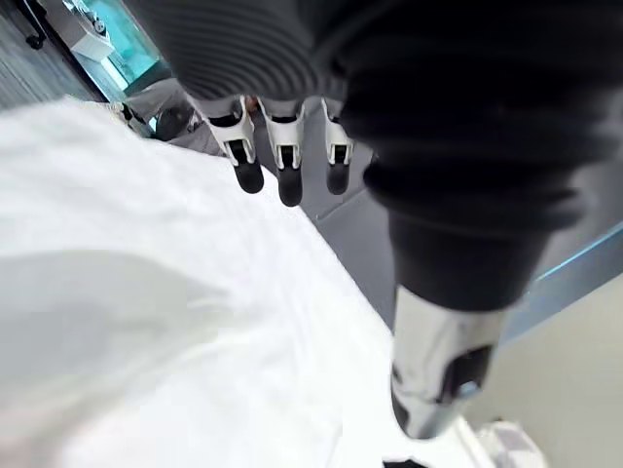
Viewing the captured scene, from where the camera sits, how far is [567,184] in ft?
0.15

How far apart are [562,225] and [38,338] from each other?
0.515ft

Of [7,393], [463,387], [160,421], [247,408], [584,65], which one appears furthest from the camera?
[247,408]

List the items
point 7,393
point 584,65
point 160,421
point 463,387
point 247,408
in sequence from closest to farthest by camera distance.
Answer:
point 584,65, point 463,387, point 7,393, point 160,421, point 247,408

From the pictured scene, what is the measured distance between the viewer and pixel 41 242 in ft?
0.43

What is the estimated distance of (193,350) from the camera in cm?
16.5

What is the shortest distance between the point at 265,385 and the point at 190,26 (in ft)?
0.65

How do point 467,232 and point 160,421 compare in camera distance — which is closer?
point 467,232

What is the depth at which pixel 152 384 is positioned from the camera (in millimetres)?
131

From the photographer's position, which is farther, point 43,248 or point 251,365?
point 251,365

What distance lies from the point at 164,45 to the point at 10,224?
0.379ft

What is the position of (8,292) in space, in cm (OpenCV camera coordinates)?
(-11.5, 1.9, 10.7)

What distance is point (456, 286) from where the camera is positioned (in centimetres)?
5.5

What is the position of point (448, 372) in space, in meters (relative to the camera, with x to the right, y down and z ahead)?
(0.028, 0.029, 0.065)

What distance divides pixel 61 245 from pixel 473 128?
0.568 feet

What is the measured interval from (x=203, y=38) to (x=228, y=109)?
0.197 ft

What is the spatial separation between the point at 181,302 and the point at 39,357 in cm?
8.1

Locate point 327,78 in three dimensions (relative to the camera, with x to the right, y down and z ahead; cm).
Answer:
(0.1, -3.5, 6.3)

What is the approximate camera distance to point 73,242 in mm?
144

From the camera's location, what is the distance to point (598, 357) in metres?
1.31

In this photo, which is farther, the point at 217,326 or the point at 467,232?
the point at 217,326

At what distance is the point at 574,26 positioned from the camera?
0.119 ft

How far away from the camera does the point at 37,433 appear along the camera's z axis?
8.9 cm
